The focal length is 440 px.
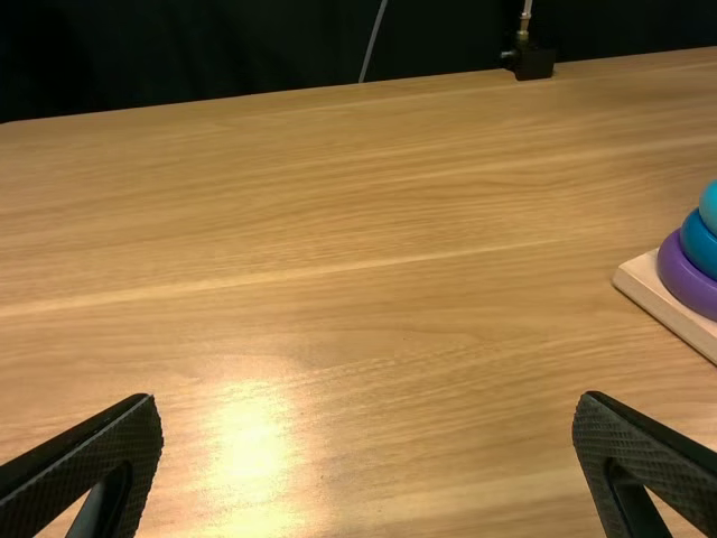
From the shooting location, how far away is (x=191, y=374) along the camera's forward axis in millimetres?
254

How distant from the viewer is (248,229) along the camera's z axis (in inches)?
13.95

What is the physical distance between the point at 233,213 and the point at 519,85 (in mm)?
390

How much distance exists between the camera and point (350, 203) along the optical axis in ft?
1.223

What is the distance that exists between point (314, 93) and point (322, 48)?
0.070 metres

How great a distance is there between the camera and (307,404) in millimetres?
235

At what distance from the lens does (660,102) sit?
0.483m

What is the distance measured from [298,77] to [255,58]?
0.060m

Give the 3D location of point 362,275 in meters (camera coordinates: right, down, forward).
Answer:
(0.000, 0.006, 0.307)

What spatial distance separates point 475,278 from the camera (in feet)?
0.978

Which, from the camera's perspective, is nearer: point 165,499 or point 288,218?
point 165,499

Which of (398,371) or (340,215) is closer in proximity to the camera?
(398,371)

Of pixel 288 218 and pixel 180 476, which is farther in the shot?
pixel 288 218

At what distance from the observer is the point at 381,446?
21.6 centimetres

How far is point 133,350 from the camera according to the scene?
0.885 ft

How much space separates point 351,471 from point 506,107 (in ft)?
1.432

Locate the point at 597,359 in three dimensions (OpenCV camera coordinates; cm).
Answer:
(13.2, 5.2, 24.5)

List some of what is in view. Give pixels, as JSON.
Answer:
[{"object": "purple ring", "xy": [686, 280]}]
